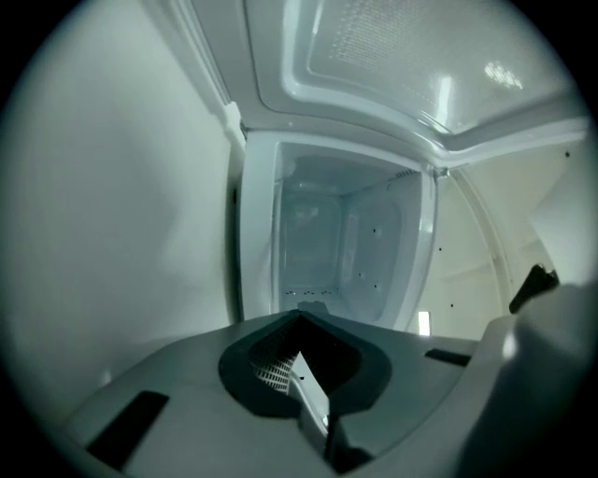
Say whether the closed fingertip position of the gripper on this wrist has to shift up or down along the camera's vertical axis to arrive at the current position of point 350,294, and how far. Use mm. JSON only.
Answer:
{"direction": "down", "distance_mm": 94}

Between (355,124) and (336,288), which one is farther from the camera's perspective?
(336,288)

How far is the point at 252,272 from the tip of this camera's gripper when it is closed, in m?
0.057

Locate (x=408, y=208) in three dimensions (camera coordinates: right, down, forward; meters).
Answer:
(0.147, -0.041, 0.158)

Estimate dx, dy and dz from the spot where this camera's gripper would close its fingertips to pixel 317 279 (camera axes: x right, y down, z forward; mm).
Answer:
(47, 68, 300)

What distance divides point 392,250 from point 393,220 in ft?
0.158

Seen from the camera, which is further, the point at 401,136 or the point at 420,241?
the point at 420,241

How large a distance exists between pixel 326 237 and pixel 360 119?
1.079ft

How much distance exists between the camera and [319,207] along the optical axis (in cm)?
37.9

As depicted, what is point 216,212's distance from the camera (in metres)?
0.113

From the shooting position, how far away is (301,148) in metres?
0.126

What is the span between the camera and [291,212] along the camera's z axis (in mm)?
372

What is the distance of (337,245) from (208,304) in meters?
0.356

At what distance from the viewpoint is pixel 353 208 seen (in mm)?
343

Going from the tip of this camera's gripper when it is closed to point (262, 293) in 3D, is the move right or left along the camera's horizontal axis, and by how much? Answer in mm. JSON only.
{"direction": "left", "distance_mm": 43}

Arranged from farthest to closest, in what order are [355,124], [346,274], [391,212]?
[346,274]
[391,212]
[355,124]

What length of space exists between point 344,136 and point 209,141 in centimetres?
11.4

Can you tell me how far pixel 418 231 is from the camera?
0.469 ft

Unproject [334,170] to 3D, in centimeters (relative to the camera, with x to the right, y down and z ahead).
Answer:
(5.4, -10.6, 20.0)

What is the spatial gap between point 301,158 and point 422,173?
153 mm

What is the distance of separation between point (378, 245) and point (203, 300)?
0.929ft

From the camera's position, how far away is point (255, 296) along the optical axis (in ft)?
0.418

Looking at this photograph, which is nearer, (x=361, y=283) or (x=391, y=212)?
(x=391, y=212)

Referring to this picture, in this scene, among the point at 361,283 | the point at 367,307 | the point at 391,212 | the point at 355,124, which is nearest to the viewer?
the point at 355,124

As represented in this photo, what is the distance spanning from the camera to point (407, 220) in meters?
0.160

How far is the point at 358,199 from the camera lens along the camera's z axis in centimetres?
31.1

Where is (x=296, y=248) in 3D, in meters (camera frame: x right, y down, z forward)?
(-0.006, 0.027, 0.393)
